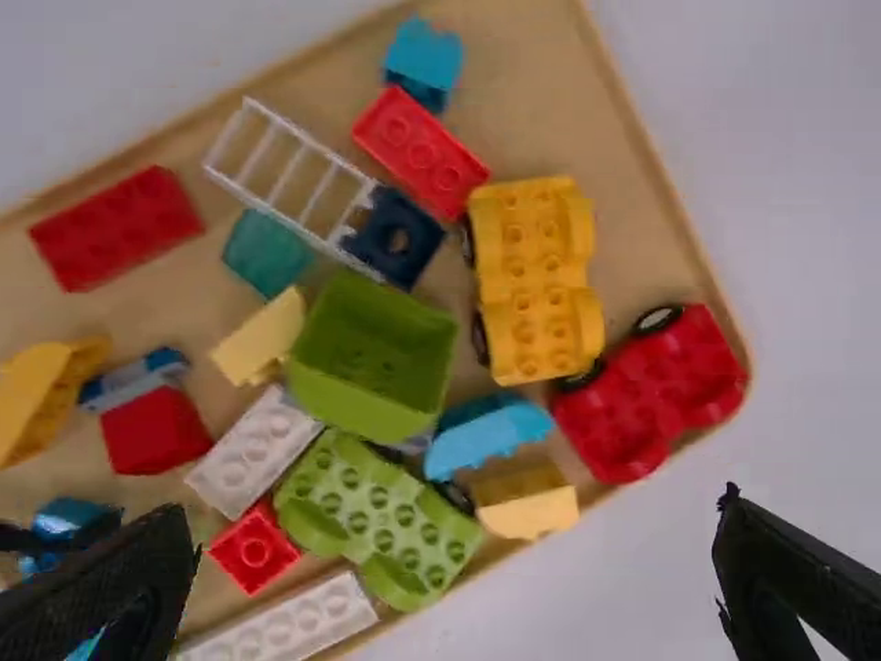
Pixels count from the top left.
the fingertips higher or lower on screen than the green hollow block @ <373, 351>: lower
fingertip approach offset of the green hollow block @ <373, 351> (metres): 0.145
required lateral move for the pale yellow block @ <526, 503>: right
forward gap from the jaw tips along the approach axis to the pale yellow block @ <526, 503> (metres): 0.125
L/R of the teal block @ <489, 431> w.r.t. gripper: right
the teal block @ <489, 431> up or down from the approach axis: down
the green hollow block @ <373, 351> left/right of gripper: left
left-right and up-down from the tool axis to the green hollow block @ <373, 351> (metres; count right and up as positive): (-0.036, -0.041)
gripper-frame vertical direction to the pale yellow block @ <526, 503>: down
